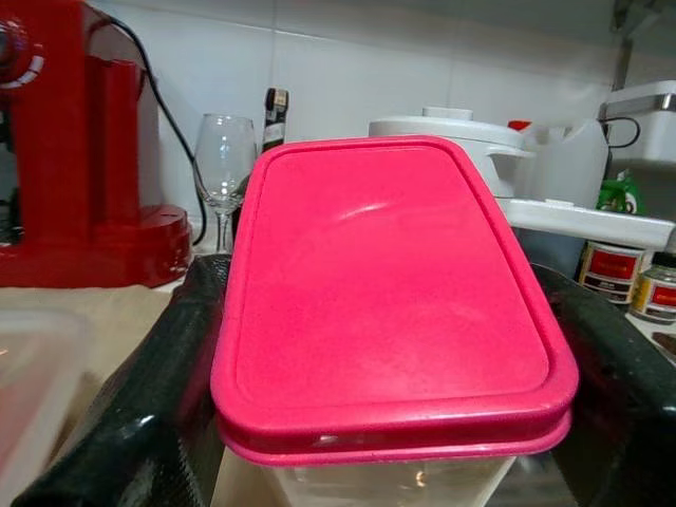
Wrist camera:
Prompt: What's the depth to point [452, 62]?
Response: roughly 687 millimeters

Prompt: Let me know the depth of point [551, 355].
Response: roughly 64 millimeters

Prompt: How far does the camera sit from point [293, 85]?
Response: roughly 638 millimeters

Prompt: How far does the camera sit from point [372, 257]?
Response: roughly 83 millimeters

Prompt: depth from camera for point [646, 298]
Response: roughly 548 millimeters

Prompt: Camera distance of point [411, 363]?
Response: roughly 66 millimeters

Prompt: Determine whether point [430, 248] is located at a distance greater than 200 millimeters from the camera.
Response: no

